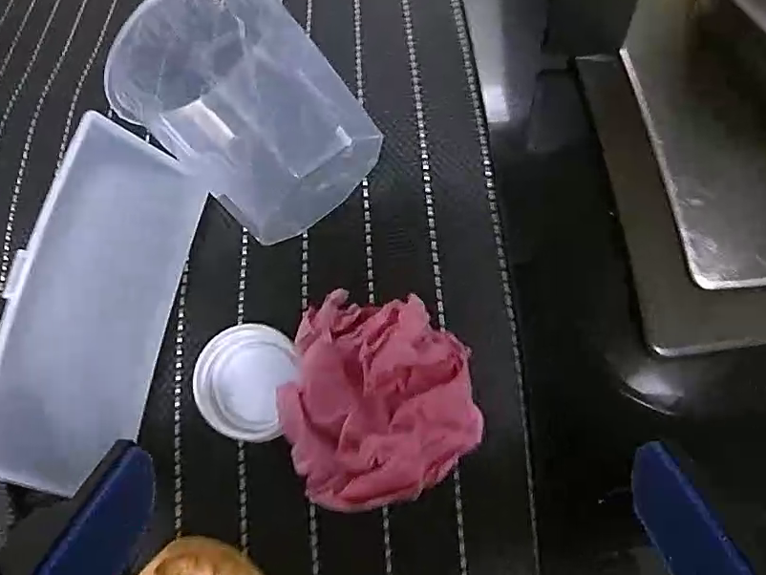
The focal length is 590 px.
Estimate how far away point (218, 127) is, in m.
0.15
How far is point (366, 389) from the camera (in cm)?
13.5
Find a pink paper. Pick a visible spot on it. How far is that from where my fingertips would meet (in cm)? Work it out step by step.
Where the fingertips would meet: pixel (392, 444), depth ~ 12.9 cm
Pink paper: pixel (380, 415), depth ~ 13.4 cm
Ahead = object depth - fingertip depth = 13.4 - 12.9 = 0.5 cm
Right of the fingertips ~ -0.3 cm
Down from the fingertips ~ -0.6 cm
Distance = sqrt(ahead**2 + right**2 + down**2) = sqrt(0.5**2 + (-0.3)**2 + (-0.6)**2) = 0.8 cm
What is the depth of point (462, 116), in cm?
20.0
